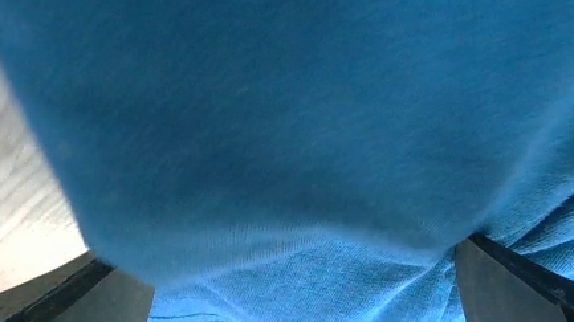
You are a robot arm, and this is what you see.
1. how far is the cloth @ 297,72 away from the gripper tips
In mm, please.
70 millimeters.
